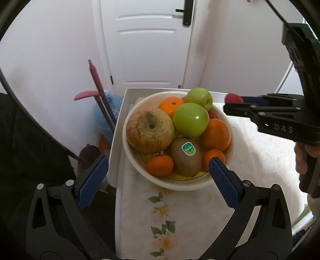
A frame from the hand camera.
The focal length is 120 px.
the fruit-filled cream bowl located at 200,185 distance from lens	14.6 centimeters
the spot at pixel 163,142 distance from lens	16.6 centimeters
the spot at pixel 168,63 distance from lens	102.9 centimeters
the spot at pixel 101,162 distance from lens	9.3 centimeters
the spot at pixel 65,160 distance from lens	34.0 centimeters
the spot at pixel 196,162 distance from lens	16.2 centimeters
